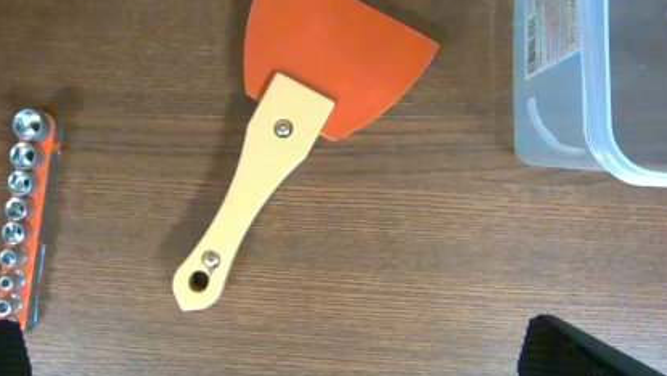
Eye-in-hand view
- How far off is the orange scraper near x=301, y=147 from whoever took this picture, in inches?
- It's about 10.3 in away.
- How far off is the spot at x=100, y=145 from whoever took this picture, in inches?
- It's about 10.7 in away.
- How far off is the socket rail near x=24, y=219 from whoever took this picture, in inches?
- It's about 10.0 in away.
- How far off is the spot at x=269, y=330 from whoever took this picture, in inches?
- It's about 10.9 in away.
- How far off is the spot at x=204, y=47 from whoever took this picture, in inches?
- It's about 10.9 in away.
